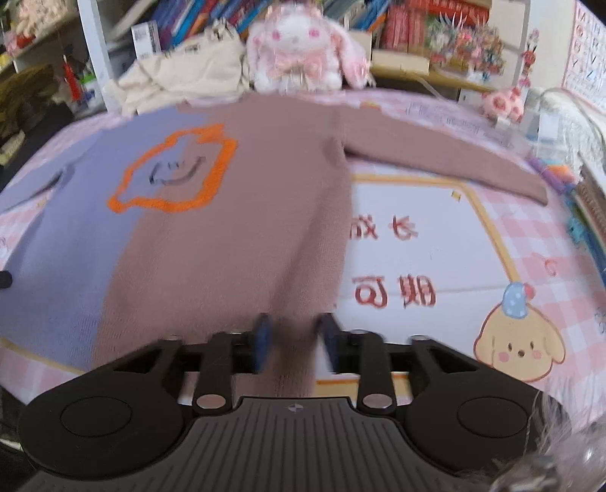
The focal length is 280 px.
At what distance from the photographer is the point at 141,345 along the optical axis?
0.144 m

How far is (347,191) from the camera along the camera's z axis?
9.69 inches

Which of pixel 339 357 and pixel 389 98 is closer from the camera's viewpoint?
pixel 339 357

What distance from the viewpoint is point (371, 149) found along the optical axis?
29.8cm

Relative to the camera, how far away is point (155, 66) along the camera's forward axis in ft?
1.413

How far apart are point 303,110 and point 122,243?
0.297m

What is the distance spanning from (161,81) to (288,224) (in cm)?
45.8

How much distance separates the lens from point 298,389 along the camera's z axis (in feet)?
0.422

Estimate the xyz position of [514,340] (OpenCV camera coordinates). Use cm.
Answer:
(16.6, 6.6, 15.6)

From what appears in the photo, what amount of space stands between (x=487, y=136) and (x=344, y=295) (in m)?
0.399

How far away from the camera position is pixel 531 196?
0.840 ft

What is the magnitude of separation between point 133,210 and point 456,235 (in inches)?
12.08

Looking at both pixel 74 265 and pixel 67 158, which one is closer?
pixel 74 265

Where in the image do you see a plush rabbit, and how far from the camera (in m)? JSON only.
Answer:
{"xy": [303, 49], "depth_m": 0.376}

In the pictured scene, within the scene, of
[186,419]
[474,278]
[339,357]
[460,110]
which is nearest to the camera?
[186,419]

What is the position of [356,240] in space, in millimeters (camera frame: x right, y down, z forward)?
(51, -10, 223)

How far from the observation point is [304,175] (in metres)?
0.267

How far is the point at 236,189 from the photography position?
10.19 inches
